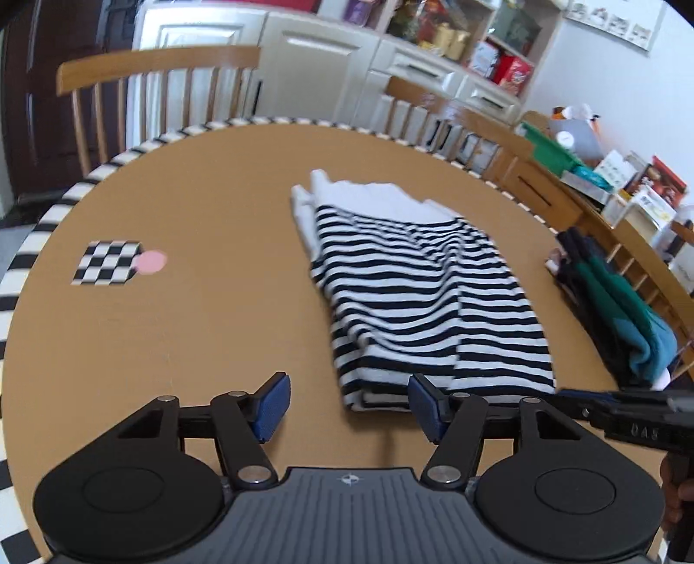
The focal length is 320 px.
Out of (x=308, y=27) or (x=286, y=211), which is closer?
(x=286, y=211)

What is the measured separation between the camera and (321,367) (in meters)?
0.207

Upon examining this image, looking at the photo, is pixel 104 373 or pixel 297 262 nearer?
pixel 104 373

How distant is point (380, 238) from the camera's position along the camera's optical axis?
300 mm

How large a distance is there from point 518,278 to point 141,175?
1.578 ft

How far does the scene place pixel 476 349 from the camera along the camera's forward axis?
0.232 meters

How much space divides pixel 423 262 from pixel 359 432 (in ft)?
0.567

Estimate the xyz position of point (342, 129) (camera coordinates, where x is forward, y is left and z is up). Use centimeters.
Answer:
(55.4, 1.2, 32.5)

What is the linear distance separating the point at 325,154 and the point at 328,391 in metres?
0.372

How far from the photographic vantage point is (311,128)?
0.508m

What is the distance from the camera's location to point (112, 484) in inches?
1.83

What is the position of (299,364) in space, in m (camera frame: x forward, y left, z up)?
(0.202, 0.031, -0.038)

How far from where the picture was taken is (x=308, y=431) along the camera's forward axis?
174 mm

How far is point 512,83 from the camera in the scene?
126.8 cm

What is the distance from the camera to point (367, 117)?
1.227 meters

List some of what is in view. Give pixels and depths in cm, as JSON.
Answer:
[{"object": "cluttered sideboard", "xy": [607, 182], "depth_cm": 79.3}, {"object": "folded black-and-white striped garment", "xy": [416, 295], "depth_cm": 25.9}, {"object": "brown table", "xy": [195, 329], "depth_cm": 18.9}]

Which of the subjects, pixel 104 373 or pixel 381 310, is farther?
pixel 381 310

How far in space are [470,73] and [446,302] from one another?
4.904ft
